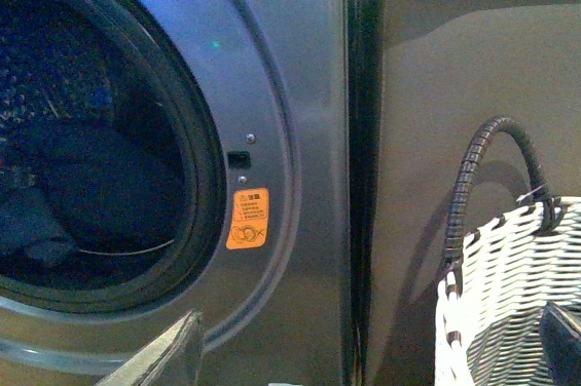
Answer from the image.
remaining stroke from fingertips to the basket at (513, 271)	20 cm
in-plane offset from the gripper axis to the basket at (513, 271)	15 cm right, 14 cm down
